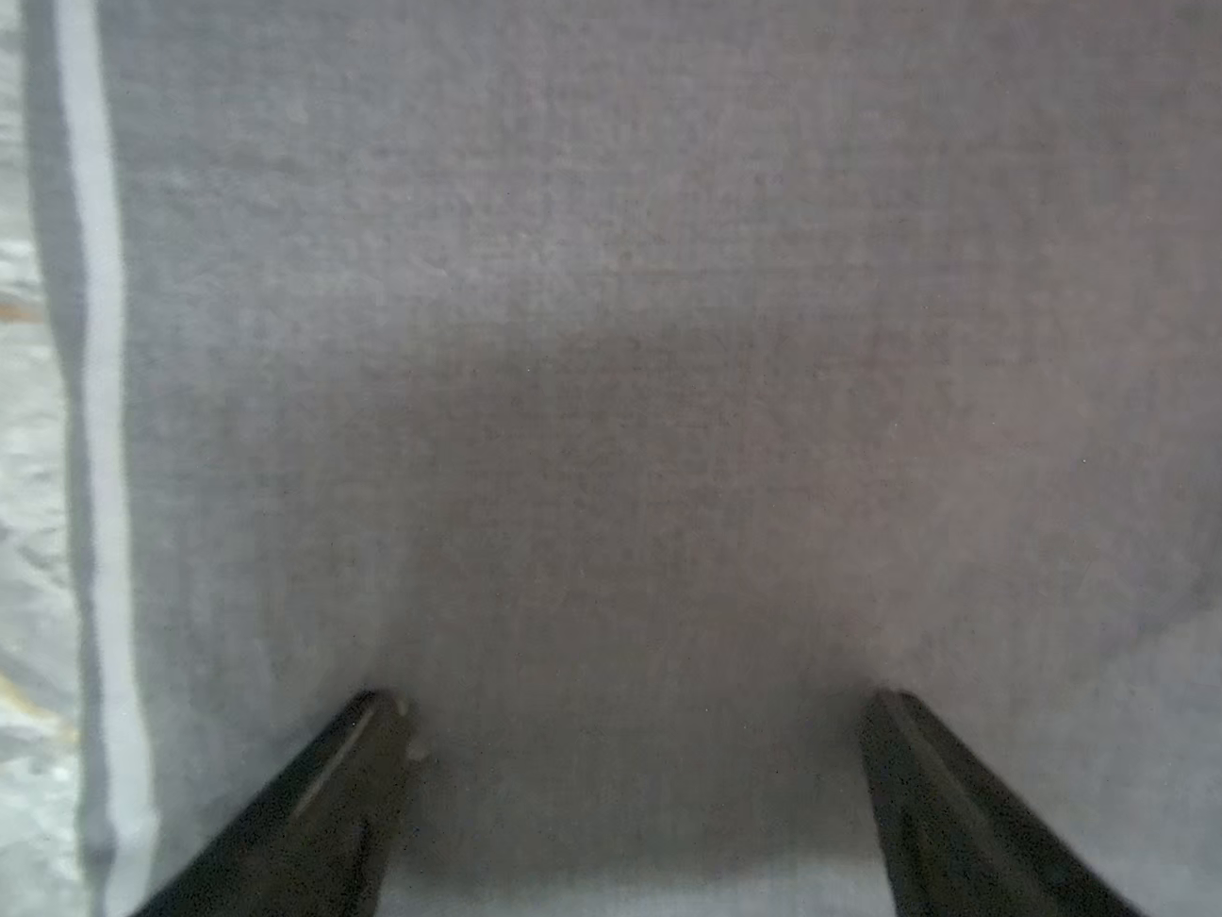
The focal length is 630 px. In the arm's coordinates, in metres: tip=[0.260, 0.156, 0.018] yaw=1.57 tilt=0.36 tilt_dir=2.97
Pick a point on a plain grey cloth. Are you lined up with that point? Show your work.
Plain grey cloth: pixel (751, 200)
Spot straight below the gripper: (653, 696)
Offset right in the picture ~ 0.013 m
Offset up in the picture ~ 0.073 m
Picture right, in the arm's axes = (cos(yaw), sin(yaw)) = (cos(1.57), sin(1.57)) = (0.001, 1.000)
Picture up, in the arm's axes = (-sin(yaw), cos(yaw)) = (-1.000, 0.001)
Move = offset right * picture right + offset up * picture up = 0.013 * (0.001, 1.000) + 0.073 * (-1.000, 0.001) = (-0.073, 0.013) m
Goal = tip + move = (0.260, 0.156) + (-0.073, 0.013) = (0.187, 0.169) m
Distance to move = sqrt((-0.073)**2 + 0.013**2) = 0.074 m
Lined up (within 0.02 m)? 0.074 >= 0.02, so no
